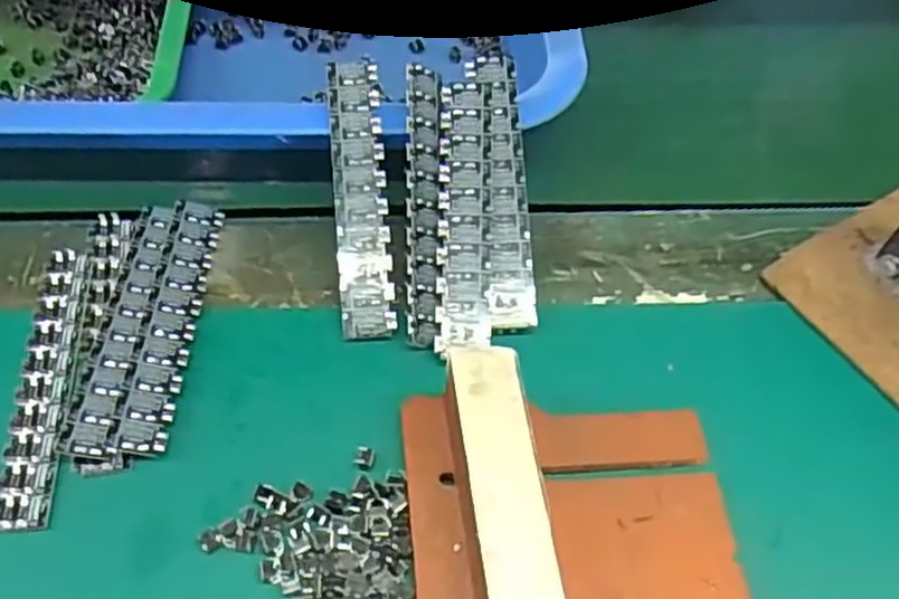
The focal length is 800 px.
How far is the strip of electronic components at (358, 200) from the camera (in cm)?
30.3
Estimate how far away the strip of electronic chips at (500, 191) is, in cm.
30.3
